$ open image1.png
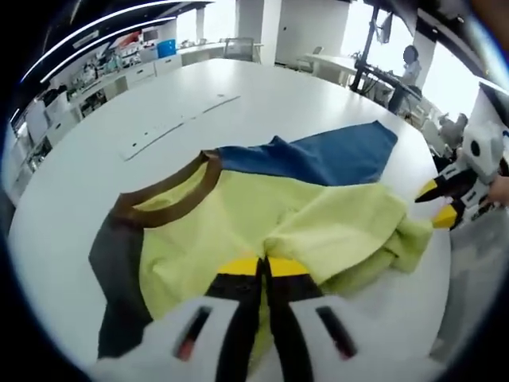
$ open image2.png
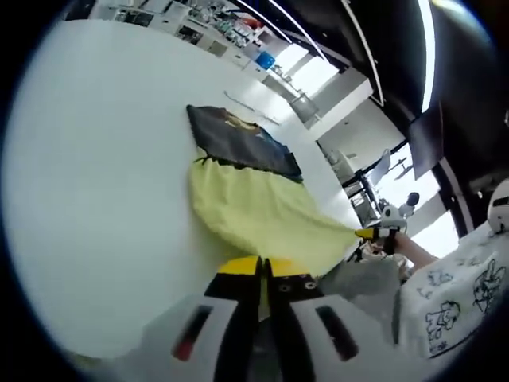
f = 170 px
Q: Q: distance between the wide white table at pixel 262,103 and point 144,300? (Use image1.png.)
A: ~396 mm
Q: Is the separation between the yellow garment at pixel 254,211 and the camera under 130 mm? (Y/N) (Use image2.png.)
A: N
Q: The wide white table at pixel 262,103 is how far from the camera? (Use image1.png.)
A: ~344 mm
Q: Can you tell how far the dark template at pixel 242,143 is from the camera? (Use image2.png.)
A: ~367 mm
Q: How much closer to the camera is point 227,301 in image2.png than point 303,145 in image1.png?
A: 188 mm
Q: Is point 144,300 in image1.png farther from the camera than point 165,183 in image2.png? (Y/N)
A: N
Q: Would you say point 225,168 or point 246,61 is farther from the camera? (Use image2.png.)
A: point 246,61
